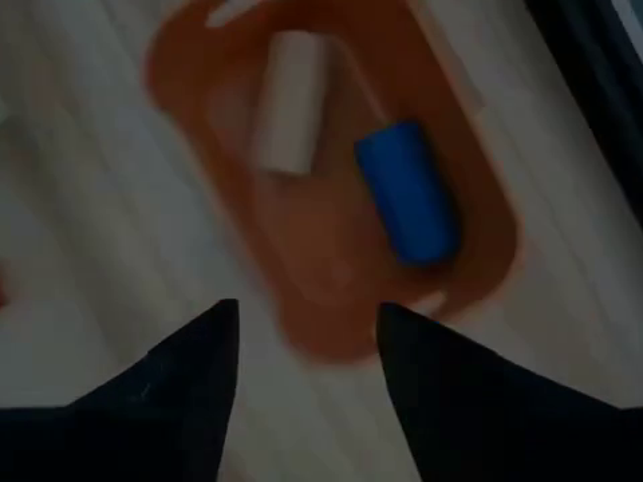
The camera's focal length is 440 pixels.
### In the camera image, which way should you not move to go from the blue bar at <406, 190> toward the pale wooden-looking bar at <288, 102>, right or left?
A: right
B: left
A

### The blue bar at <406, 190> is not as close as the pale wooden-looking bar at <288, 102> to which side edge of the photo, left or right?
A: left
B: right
A

